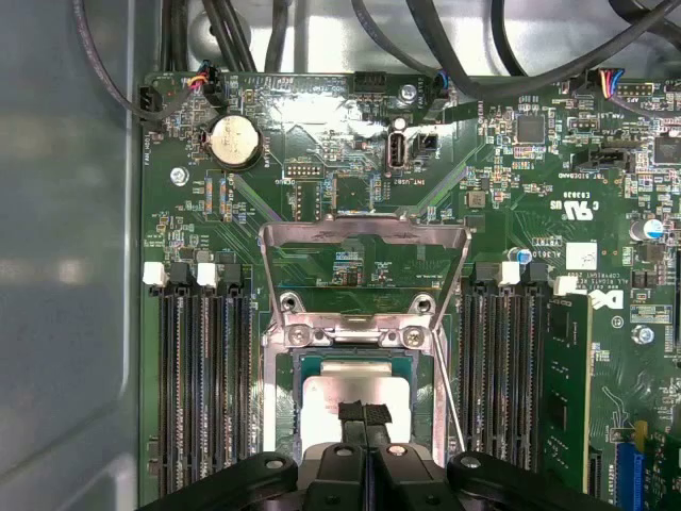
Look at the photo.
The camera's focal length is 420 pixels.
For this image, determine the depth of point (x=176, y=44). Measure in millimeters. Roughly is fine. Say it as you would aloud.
One hundred ninety-one millimetres

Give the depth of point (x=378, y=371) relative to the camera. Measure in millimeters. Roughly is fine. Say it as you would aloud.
One hundred seventy millimetres

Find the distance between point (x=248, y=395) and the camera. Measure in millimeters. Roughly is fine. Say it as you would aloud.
One hundred seventy-six millimetres

